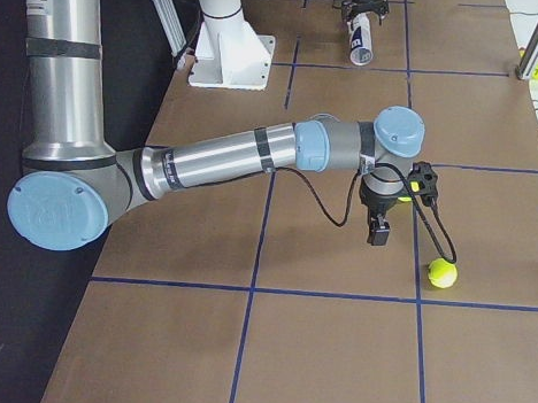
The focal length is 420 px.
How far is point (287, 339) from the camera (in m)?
0.956
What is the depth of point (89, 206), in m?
0.566
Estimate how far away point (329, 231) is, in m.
1.109
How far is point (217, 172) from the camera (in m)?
0.743
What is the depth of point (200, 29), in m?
1.380
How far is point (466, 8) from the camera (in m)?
1.659
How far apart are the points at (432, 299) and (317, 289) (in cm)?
27.4
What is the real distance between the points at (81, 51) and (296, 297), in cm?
68.6
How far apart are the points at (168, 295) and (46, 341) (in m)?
0.335
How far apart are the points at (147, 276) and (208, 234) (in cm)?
17.2
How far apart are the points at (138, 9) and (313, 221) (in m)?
0.879
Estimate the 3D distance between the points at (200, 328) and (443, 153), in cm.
80.9
